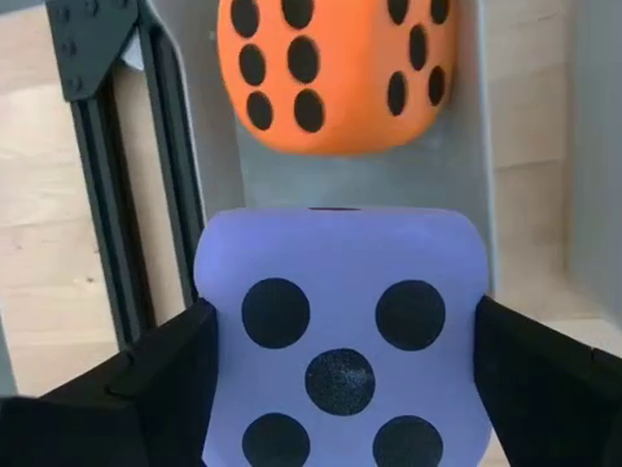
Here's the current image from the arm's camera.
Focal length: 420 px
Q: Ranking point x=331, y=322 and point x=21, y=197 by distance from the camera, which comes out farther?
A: point x=21, y=197
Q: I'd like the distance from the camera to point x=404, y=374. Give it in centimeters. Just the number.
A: 9.5
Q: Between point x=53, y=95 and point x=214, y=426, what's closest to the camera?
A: point x=214, y=426
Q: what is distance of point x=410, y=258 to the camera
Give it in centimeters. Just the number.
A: 9.4
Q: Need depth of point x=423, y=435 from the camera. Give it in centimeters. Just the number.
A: 9.7
